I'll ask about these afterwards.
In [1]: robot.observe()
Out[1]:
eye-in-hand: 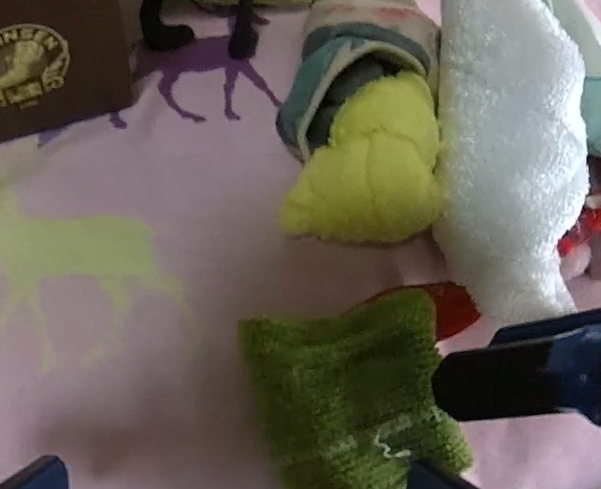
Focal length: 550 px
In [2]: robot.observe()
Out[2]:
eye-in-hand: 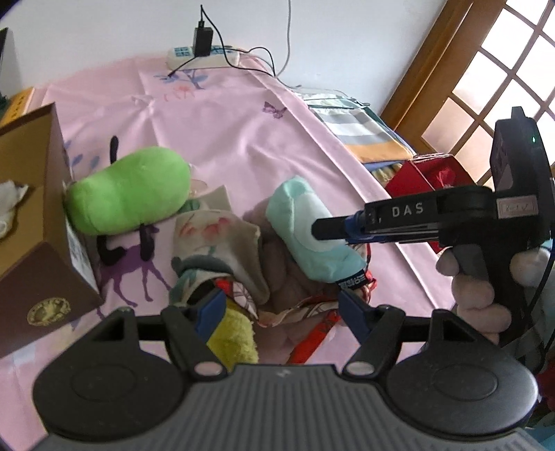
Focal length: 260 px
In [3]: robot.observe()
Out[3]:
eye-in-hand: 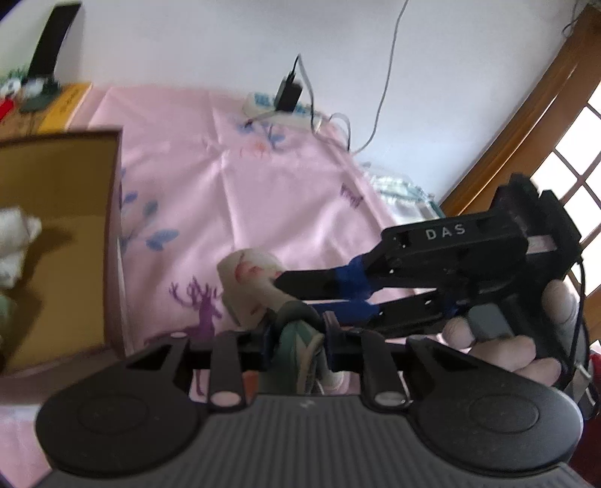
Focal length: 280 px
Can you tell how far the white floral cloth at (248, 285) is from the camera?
~15.8 centimetres
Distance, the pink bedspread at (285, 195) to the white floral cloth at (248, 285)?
~26.1 centimetres
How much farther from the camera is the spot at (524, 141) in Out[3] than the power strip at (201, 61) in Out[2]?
56.2 centimetres
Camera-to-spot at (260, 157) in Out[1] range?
~22.9 centimetres
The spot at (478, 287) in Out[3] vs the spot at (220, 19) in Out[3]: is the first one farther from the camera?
no
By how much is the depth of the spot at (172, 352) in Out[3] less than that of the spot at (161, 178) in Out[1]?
13.7 centimetres
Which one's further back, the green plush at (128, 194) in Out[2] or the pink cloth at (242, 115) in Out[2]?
the pink cloth
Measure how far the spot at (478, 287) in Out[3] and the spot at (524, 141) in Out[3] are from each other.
~145.3 centimetres
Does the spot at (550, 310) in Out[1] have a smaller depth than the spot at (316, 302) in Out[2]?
yes
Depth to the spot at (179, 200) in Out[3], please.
~31.3 centimetres
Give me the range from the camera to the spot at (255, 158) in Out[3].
~43.1 centimetres
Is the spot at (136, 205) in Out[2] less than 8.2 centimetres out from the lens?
no
